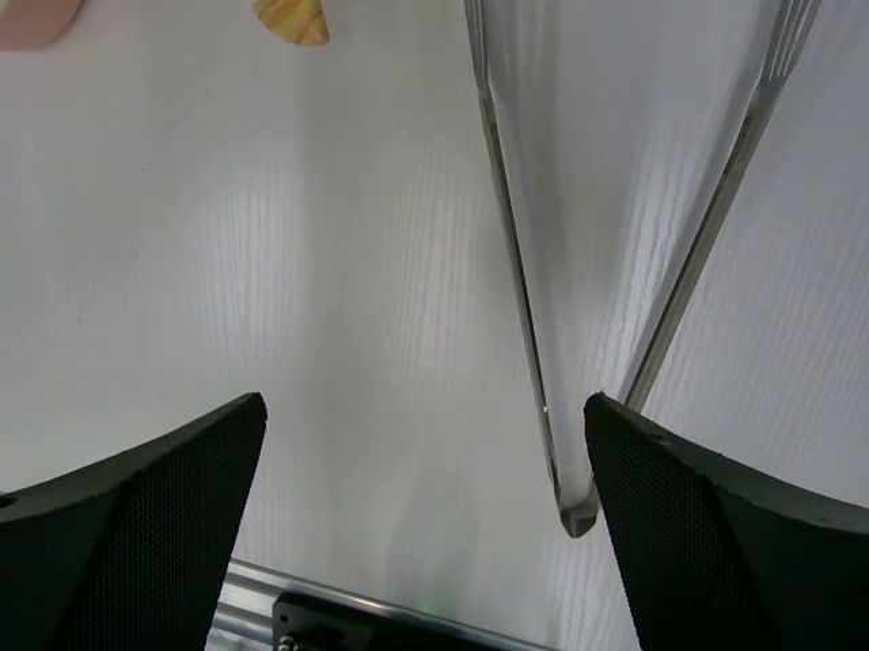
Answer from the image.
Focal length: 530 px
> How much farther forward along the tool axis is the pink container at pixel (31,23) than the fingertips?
About 20.0 centimetres
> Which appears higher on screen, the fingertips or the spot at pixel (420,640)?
The fingertips
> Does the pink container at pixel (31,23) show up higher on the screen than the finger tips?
Yes
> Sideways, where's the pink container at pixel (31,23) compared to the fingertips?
Left: 19.2 centimetres
